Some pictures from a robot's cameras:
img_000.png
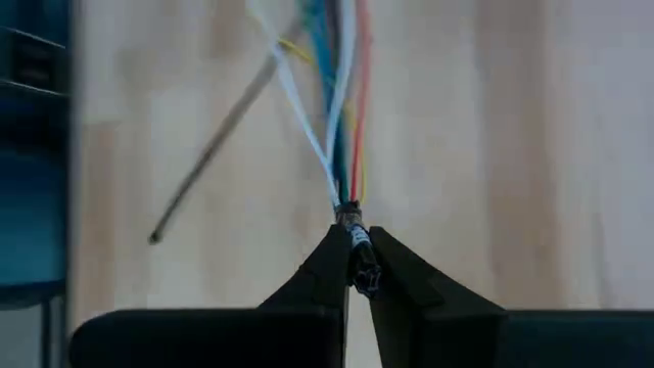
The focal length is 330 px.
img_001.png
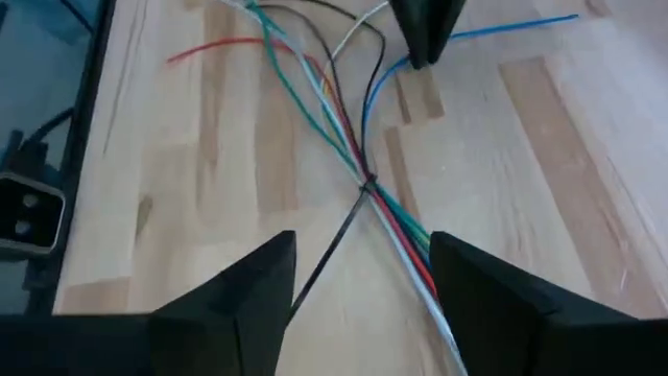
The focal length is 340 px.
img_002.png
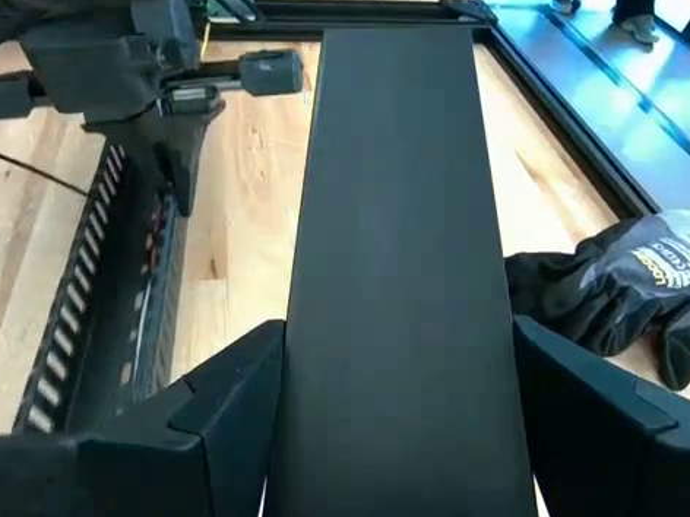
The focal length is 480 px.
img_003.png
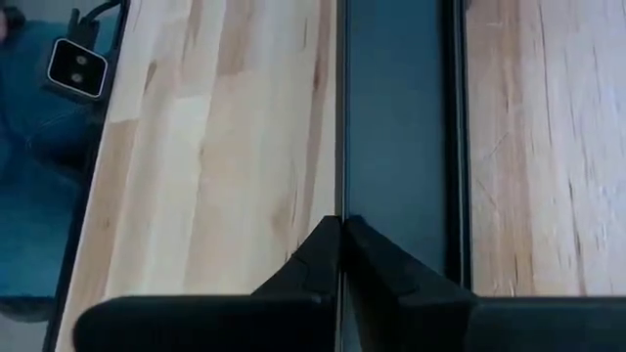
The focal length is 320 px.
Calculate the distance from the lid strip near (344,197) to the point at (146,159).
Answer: 22.4 centimetres
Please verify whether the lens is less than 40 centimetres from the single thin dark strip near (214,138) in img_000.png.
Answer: yes
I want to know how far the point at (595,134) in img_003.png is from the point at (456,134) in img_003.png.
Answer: 6.5 centimetres
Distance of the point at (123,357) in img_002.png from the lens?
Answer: 26.1 centimetres
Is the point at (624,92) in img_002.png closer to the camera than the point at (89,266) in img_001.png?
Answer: no
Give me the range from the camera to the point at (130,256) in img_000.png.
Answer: 25.6 centimetres
